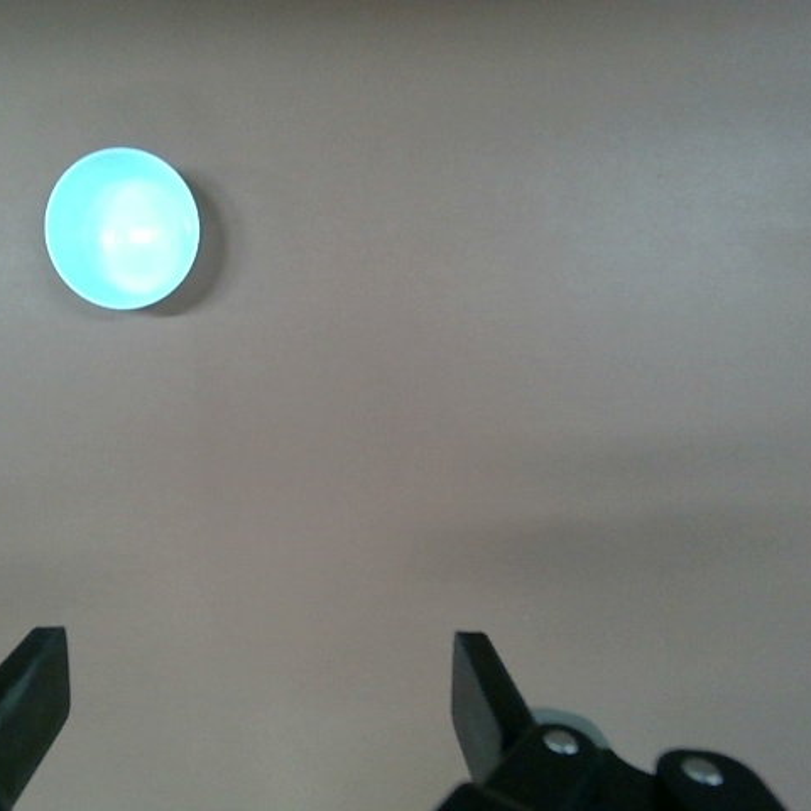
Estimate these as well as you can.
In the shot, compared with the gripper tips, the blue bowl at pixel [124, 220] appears higher.
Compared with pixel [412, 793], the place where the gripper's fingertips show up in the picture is higher.
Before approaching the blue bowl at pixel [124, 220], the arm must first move 13.8 centimetres left and 16.9 centimetres up.
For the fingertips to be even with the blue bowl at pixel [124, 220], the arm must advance 39.4 centimetres.
